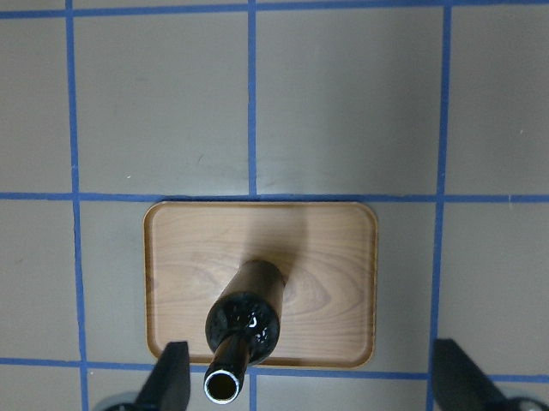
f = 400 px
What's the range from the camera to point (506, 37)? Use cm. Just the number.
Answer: 48.9
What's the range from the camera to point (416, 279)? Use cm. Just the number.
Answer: 52.6
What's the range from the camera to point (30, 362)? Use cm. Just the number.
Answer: 57.1
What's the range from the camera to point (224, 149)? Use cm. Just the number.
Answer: 52.5
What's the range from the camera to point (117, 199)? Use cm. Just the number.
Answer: 54.0
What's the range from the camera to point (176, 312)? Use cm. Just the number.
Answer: 54.8
